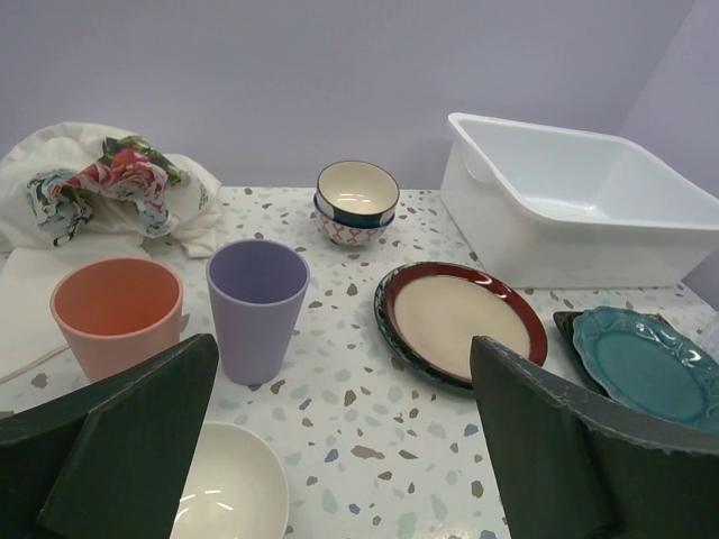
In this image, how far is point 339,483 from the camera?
37.8cm

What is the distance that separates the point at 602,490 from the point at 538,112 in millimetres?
893

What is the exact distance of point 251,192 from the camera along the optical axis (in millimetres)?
691

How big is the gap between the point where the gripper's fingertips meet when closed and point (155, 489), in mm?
67

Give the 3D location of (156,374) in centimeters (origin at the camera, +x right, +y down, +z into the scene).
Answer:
(-5.0, 2.4, 10.4)

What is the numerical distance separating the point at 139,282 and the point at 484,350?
32.0 cm

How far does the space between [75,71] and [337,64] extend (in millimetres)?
351

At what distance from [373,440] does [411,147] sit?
552mm

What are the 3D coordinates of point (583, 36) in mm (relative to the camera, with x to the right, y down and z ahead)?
(380, -415, 759)

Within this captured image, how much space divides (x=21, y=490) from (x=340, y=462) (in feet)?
1.18

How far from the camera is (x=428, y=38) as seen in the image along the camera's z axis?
0.68 meters

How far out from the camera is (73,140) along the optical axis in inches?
20.68

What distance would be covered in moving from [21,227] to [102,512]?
19.69 inches

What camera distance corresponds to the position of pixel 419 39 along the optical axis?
67.3cm

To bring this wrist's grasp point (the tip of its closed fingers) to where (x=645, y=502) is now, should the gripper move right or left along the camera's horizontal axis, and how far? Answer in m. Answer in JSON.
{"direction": "right", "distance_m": 0.046}

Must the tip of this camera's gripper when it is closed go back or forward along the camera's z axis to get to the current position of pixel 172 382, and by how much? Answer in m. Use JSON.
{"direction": "back", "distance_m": 0.036}

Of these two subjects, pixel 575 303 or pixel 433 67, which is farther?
pixel 433 67

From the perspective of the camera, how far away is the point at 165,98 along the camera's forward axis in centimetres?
61.3

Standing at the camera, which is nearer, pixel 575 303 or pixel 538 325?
pixel 538 325

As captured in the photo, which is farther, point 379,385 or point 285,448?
point 379,385

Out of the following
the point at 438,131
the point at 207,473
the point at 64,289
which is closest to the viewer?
the point at 64,289

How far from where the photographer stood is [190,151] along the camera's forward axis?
0.68 meters

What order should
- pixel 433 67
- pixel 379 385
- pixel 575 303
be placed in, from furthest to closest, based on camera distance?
1. pixel 433 67
2. pixel 575 303
3. pixel 379 385

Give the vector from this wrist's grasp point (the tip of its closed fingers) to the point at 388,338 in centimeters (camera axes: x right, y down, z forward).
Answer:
(3.2, 4.8, 33.4)

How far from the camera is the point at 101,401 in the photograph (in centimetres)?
8.7

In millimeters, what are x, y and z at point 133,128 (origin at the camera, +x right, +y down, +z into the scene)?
(-337, -208, 626)

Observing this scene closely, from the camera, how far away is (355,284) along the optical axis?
0.58 metres
